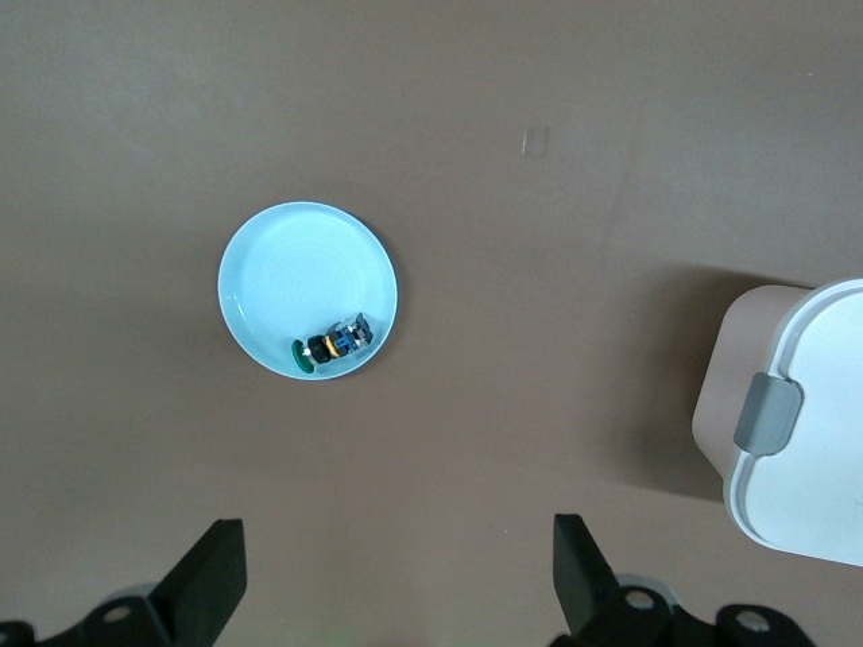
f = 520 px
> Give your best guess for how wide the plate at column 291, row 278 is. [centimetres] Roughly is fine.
~19 centimetres
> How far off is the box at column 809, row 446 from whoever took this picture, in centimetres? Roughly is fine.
~41 centimetres
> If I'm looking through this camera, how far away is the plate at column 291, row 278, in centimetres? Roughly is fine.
~55 centimetres
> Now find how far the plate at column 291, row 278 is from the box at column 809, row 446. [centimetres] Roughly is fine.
~49 centimetres
